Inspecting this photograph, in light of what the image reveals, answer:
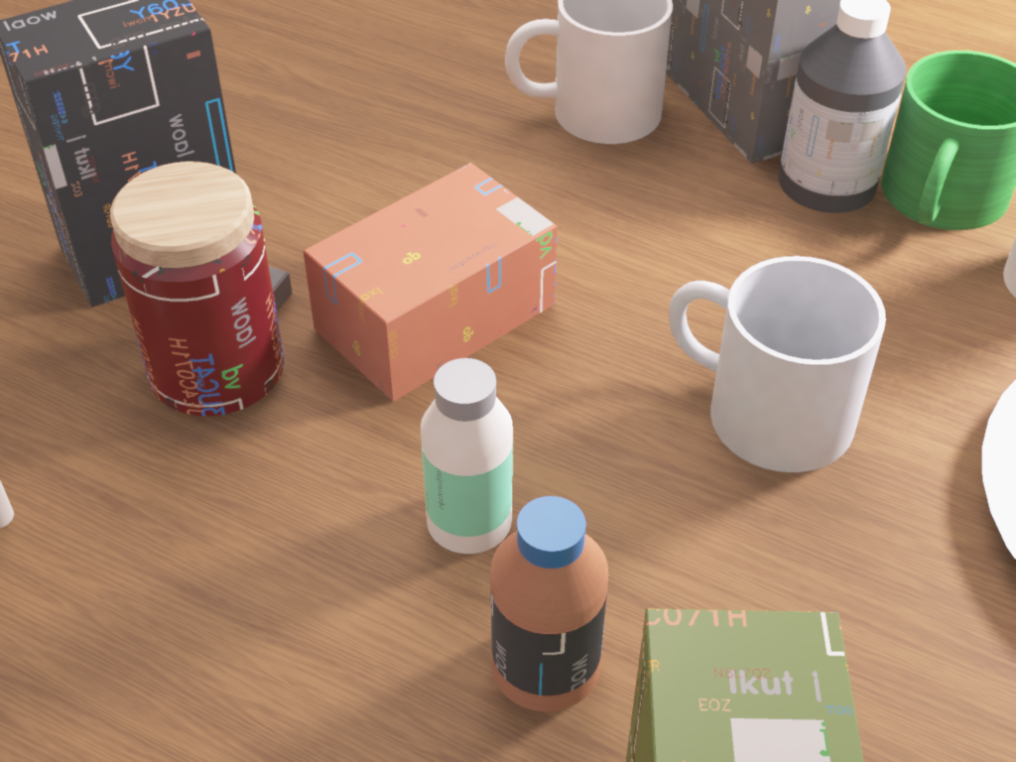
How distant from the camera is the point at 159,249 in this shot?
2.313 feet

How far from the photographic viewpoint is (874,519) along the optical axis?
2.458 ft

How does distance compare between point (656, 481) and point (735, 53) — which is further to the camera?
point (735, 53)

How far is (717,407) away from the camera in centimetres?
78.1

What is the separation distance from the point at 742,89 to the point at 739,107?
0.015m

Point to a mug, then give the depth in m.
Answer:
[952, 151], 0.855 m

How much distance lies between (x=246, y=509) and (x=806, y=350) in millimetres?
334

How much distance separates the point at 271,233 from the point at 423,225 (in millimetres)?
142

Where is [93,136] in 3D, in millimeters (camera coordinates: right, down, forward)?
(-235, -139, 782)

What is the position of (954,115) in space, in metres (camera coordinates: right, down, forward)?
(0.306, -0.182, 0.946)

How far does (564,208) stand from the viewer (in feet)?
3.044

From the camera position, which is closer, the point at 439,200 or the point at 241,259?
the point at 241,259

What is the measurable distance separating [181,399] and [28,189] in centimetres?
25.4

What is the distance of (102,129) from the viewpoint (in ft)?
2.565

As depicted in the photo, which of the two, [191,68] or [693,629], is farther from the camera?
[191,68]

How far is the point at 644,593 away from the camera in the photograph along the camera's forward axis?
0.716 metres

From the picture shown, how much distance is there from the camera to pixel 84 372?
82.3 cm

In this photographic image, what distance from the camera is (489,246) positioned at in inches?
31.62
